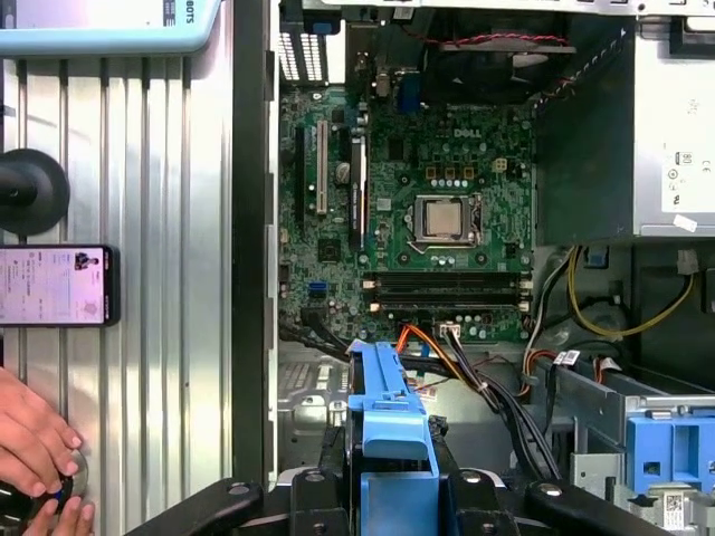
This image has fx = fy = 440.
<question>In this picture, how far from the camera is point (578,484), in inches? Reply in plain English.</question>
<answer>Point (578,484) has a depth from the camera of 11.2 in.</answer>
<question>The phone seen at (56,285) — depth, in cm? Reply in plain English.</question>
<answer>The phone seen at (56,285) sits 41.8 cm from the camera.</answer>
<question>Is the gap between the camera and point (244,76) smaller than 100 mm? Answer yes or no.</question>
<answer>No</answer>
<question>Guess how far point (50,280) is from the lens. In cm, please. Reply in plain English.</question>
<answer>The distance from the camera to point (50,280) is 41.8 cm.</answer>
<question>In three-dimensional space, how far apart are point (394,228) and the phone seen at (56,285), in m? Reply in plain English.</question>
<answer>From point (394,228) to the phone seen at (56,285) it is 0.327 m.</answer>
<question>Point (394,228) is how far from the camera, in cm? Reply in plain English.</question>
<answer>From the lens, point (394,228) is about 42.3 cm away.</answer>
